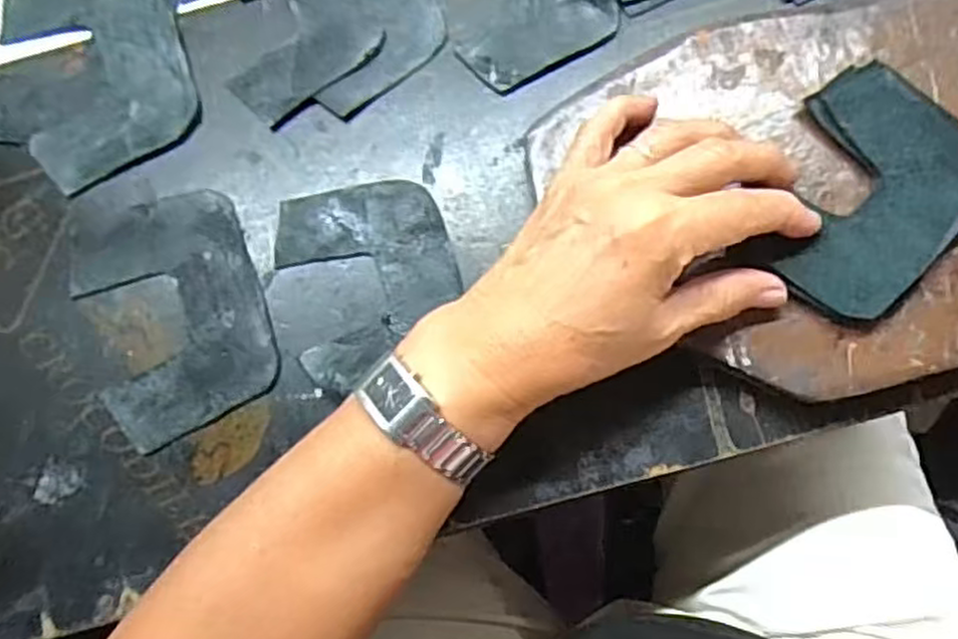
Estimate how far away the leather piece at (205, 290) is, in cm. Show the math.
Endpoints: (141, 205), (205, 427)
Physical size ≈ 10.5 cm
Apparent size = sqrt((205 - 141)^2 + (427 - 205)^2) = 231 px
Focal length ≈ 750 px
Depth = focal length * physical size / apparent size = 750 * 10.5 / 231 = 34.1 cm
